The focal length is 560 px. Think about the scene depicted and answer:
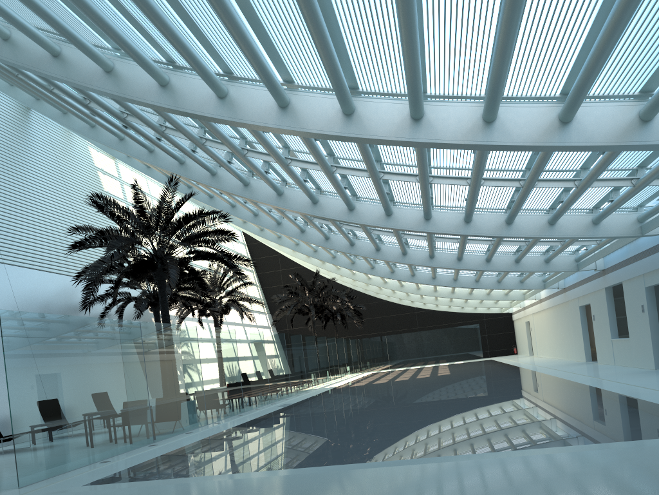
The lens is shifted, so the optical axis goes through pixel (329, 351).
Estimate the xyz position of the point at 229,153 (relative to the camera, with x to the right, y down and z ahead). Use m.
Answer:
(-2.34, -4.63, 13.12)

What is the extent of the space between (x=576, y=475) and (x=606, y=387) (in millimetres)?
8600

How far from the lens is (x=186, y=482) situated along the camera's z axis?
7.27m

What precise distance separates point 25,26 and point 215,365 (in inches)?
370

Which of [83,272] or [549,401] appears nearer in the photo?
[549,401]

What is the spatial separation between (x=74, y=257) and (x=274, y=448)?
16525 millimetres

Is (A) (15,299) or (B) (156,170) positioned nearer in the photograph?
(A) (15,299)

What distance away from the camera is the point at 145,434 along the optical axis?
11.8 meters

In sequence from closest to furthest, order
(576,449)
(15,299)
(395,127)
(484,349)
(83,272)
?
1. (576,449)
2. (395,127)
3. (83,272)
4. (15,299)
5. (484,349)

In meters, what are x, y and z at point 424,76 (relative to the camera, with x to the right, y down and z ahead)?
(1.22, -3.54, 7.21)

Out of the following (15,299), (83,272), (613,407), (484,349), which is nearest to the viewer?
(613,407)

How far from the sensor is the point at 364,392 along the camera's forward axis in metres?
21.2

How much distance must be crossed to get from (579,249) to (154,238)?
1350cm

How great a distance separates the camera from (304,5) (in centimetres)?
532

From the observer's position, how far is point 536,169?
30.3ft

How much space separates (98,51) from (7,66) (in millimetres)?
4592

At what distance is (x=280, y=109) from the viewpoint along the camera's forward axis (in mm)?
8018

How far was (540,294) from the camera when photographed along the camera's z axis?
30247mm

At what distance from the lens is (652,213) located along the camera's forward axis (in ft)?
39.2

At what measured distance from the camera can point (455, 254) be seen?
63.9ft

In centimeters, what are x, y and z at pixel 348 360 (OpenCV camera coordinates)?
(129, 58, 3819)

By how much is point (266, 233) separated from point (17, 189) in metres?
10.7

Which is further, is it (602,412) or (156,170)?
(156,170)
